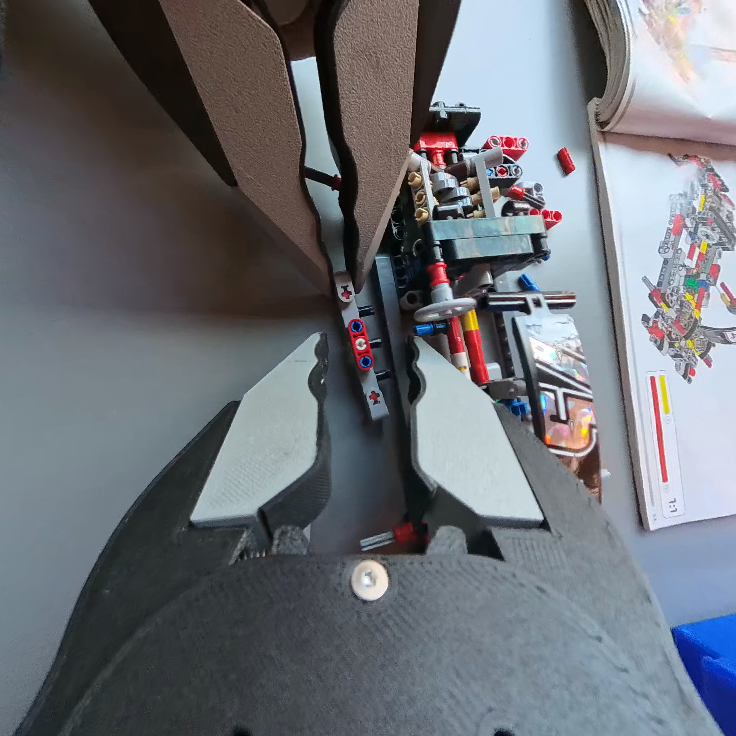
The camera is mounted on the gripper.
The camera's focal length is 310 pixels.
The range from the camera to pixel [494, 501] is 0.07 m.
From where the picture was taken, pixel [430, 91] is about 0.10 m away.
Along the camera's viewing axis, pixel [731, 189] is 0.22 m out.
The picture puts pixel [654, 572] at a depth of 0.18 m.
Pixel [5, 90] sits 0.13 m from the camera.
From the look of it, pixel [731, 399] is 0.20 m from the camera.
